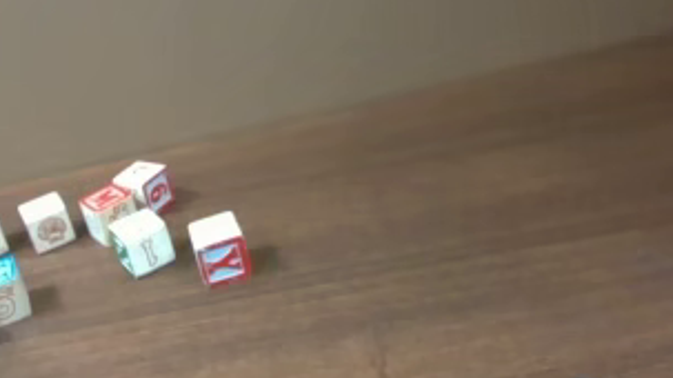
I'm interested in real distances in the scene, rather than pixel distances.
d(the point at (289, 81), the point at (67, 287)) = 27.0 cm
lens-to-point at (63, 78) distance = 58.2 cm
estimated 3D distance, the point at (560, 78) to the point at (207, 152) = 29.4 cm
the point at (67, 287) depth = 45.5 cm
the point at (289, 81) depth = 62.6 cm
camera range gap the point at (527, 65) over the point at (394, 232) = 19.5 cm
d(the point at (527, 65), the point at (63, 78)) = 40.0 cm
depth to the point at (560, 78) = 62.0 cm
